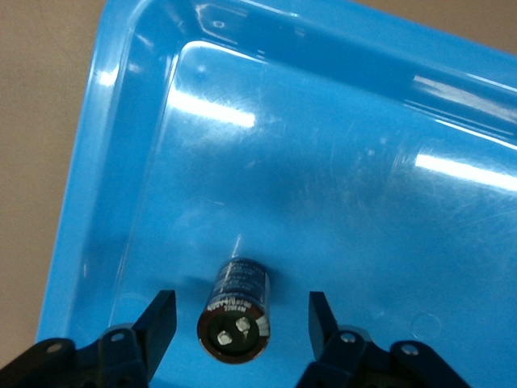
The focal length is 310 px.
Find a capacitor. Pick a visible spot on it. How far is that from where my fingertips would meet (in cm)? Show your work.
Where the fingertips would meet: at (241, 315), depth ~ 16.4 cm
Capacitor: at (237, 309), depth ~ 12.6 cm
Ahead = object depth - fingertip depth = 12.6 - 16.4 = -3.8 cm
Right of the fingertips ~ 0.1 cm
Down from the fingertips ~ -1.7 cm
Total distance = sqrt(ahead**2 + right**2 + down**2) = sqrt((-3.8)**2 + 0.1**2 + (-1.7)**2) = 4.2 cm
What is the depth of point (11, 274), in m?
0.18
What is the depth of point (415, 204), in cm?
16.3
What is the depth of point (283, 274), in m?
0.17
